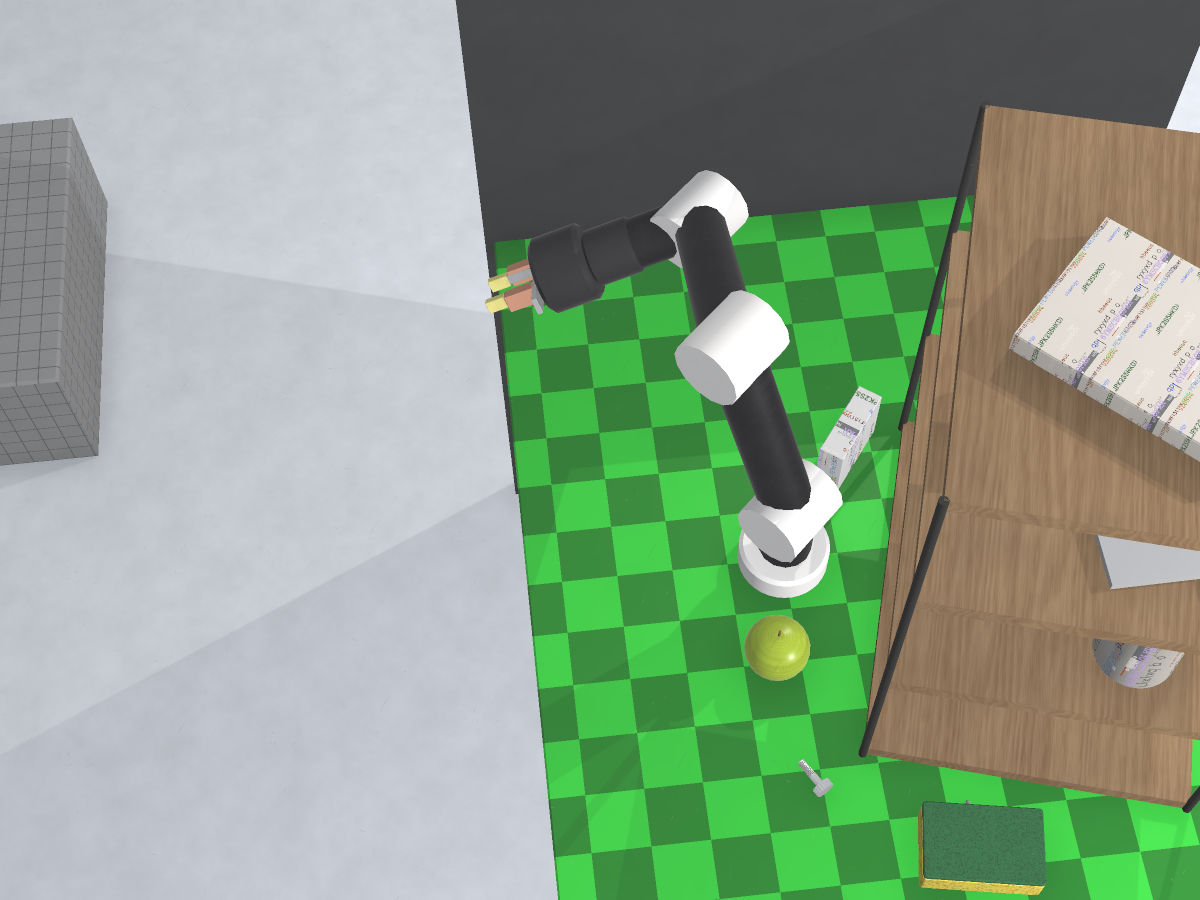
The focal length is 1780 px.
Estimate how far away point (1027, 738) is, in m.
1.736
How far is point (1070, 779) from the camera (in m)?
1.715
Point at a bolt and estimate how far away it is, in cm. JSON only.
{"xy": [819, 783], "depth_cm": 171.4}
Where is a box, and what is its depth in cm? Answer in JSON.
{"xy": [849, 435], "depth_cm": 184.3}
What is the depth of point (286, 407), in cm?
267.7
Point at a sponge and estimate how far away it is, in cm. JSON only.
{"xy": [981, 848], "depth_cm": 166.2}
